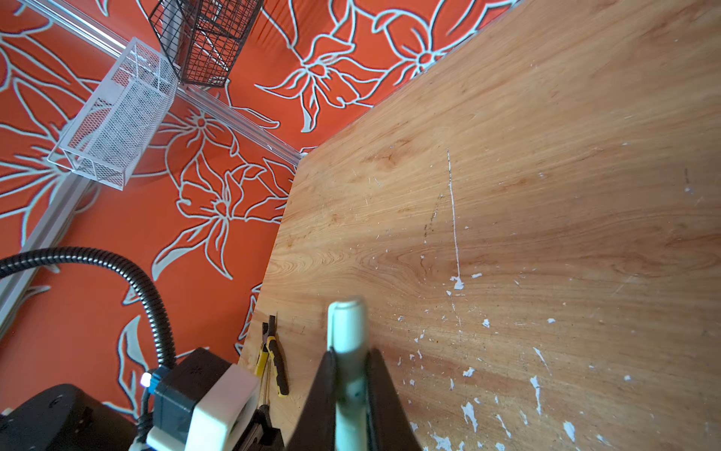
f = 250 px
Compared with the pale green pen cap at (346, 328), is the surface at (326, 233) farther from the camera? True or false? true
How much deeper does the surface at (98, 273) sit in the image than the surface at (500, 311), in cm? Just the number. 29.8
Compute the depth of the surface at (540, 190) in camera coordinates. (Unit: cm) Just the number. 24.2
Please estimate how far the pale green pen cap at (346, 328) lies from the surface at (98, 273). (Unit: cm) Just the number. 69.6
Checking: how far is the surface at (318, 407) from my camera right now, in cm? Just the number. 6.7
Find the depth of the surface at (319, 123). (Unit: cm) Just the number. 70.3
How far apart, point to point, are the surface at (318, 407) and the surface at (500, 311), in cm? Just the number. 22.1
What's the length of the vector from the surface at (326, 233) to the surface at (319, 123), in cm? Just the number. 33.0
